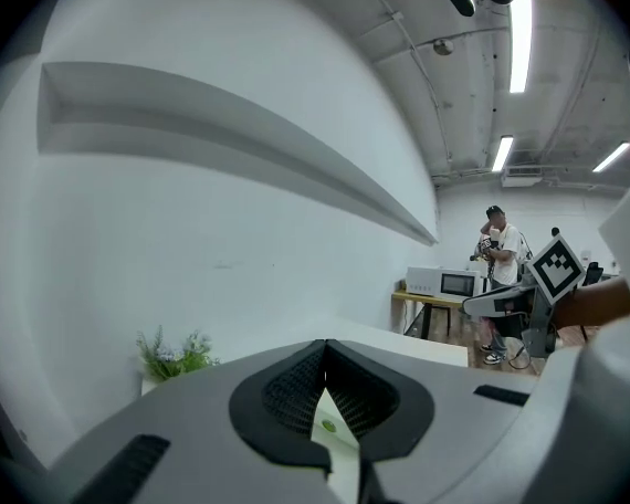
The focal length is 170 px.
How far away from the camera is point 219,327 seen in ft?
1.44

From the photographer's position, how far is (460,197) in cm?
375.3

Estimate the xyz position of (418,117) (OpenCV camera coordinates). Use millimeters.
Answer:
(1585, -2116, 1915)

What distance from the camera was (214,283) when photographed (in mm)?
441

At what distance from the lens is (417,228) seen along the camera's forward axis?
2.15 meters

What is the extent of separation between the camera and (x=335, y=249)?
846 millimetres

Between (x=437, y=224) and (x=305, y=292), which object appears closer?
(x=305, y=292)

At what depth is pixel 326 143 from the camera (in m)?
0.55

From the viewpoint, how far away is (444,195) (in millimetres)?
4047

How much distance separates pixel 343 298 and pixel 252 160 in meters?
0.78

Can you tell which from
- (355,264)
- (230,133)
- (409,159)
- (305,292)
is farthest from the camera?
(409,159)

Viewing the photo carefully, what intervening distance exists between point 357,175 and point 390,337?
0.77 m

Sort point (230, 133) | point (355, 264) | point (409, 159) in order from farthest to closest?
1. point (409, 159)
2. point (355, 264)
3. point (230, 133)

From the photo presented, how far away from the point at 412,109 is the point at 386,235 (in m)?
2.17

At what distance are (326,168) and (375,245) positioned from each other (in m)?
0.70

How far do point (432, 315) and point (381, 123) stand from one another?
10.238ft

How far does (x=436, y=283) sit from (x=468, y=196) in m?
4.51

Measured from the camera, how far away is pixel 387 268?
138.2cm

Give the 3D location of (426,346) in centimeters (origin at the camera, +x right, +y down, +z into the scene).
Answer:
(39.4, 33.9, 47.5)

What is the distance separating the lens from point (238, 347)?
1.549 feet

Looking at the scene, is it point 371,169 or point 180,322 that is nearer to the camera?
point 180,322

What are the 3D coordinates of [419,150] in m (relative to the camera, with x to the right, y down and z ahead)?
(1.860, -1.841, 2.422)

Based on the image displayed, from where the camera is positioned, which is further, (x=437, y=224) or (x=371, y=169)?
(x=437, y=224)
